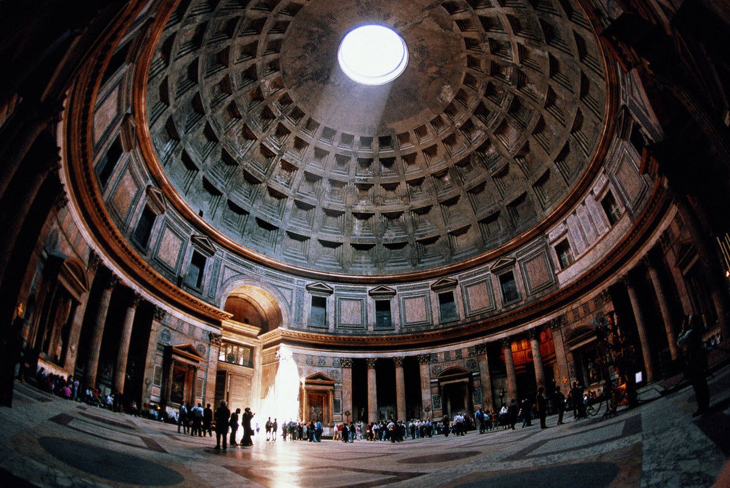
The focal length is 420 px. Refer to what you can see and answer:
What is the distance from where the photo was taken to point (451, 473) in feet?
19.4

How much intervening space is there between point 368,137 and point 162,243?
16.0 m

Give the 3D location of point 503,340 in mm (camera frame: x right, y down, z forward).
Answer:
(8358, 5823, 25609)

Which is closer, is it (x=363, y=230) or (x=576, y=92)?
(x=576, y=92)

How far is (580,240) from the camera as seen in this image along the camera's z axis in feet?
74.6

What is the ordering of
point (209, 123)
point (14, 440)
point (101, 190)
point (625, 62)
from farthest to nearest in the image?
point (209, 123) > point (101, 190) > point (625, 62) > point (14, 440)

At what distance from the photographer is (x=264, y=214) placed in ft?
94.8

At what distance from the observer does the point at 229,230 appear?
26891mm

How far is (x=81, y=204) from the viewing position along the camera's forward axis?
15.3 meters

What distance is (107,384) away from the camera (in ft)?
58.3

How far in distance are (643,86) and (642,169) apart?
359 centimetres

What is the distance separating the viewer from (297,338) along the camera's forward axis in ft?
87.8

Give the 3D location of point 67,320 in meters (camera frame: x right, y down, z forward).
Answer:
(-10.88, 2.79, 15.52)

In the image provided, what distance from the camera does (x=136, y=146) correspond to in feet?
63.3

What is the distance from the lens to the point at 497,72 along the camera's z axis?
25609 millimetres

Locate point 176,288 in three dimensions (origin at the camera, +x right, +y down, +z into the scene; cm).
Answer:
(-946, 222, 2130)

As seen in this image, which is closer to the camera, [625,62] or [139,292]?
[625,62]

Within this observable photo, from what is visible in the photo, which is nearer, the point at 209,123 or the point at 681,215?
the point at 681,215

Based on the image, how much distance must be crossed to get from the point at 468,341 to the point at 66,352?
2095cm

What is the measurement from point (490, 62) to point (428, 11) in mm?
4702

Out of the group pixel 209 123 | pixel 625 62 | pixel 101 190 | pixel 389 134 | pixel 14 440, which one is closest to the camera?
pixel 14 440

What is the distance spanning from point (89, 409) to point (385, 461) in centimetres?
991

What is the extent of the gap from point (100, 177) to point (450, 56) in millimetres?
20640
